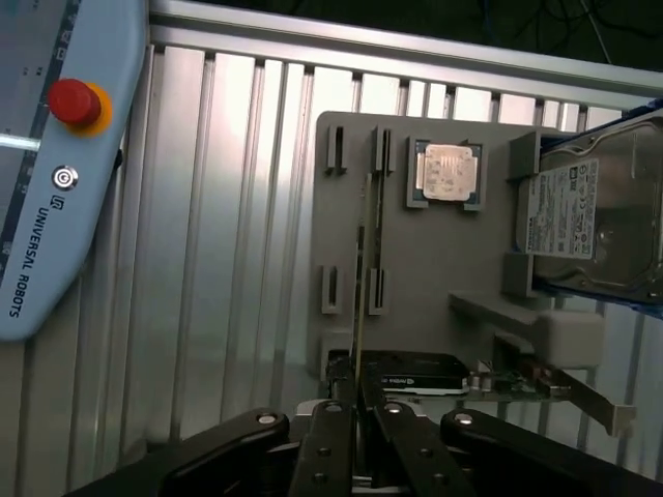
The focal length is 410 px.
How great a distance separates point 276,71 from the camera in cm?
32.8

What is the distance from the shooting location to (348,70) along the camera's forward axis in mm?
333

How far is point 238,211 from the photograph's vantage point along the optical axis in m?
0.329

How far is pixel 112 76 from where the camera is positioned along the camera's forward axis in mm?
279

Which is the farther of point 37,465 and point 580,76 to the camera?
point 580,76

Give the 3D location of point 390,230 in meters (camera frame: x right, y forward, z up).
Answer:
(0.048, 0.330, 0.019)

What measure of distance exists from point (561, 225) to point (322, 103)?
20.1cm

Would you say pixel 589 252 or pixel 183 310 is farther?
pixel 183 310

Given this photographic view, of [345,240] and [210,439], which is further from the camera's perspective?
[345,240]

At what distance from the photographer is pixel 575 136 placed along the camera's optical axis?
0.890 ft

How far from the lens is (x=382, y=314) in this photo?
0.313m

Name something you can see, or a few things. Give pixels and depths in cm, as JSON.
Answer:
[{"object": "teach pendant", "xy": [57, 177], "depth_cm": 27.8}, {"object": "dark expansion card", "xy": [425, 373], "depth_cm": 26.9}, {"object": "ram", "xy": [365, 259], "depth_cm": 32.0}, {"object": "grey parts holder", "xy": [435, 249], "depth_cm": 33.4}, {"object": "ribbed metal table", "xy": [229, 259], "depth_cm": 32.9}, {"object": "processor chip", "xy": [447, 171], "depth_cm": 31.9}]

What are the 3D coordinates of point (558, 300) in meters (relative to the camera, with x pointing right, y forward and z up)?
(0.199, 0.353, -0.041)

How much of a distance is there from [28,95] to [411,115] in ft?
0.929

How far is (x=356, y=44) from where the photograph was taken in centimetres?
33.1

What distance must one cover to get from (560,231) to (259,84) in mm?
253

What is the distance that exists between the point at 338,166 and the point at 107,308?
216 mm

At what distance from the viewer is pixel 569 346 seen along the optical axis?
0.204 meters
